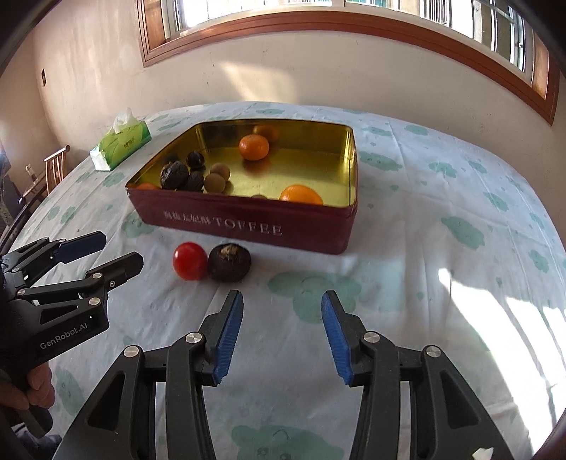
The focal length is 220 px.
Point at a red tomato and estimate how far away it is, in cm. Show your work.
Pixel: (190, 261)
Endpoints: (190, 241), (190, 281)
Apparent span = 281 − 241 = 40 px
True span ≈ 3.1 cm
Depth = focal length × true span / apparent span = 220 × 3.1 / 40 = 17.1 cm
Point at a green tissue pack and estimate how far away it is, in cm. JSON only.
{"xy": [120, 142], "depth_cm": 33.3}
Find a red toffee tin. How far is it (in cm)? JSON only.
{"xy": [248, 226], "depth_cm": 17.9}
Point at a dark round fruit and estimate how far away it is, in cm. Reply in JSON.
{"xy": [229, 263], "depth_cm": 15.8}
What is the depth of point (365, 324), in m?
0.139
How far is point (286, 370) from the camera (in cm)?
12.3
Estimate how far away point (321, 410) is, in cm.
10.3
